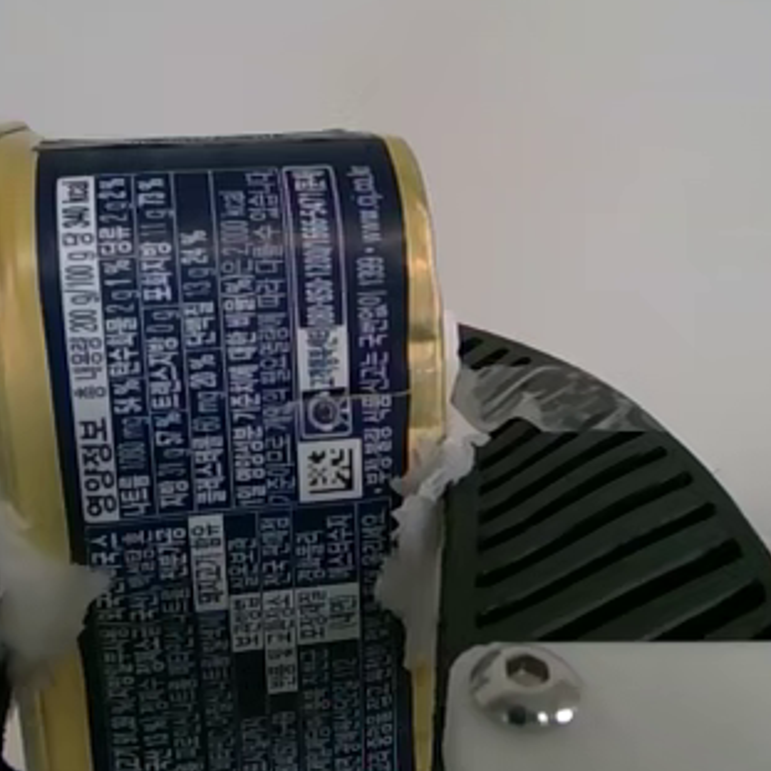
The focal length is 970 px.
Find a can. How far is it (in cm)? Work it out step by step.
Location: (204, 318)
Edges: (21, 516), (407, 469)
Span in pixels = sqrt((407 - 21)^2 + (516 - 469)^2) = 389 px
Actual span: about 3.9 cm
Depth = focal length * actual span / span in pixels = 970 * 3.9 / 389 = 9.7 cm
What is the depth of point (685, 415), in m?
0.69
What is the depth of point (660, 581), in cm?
8.5
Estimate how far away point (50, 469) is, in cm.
9.6
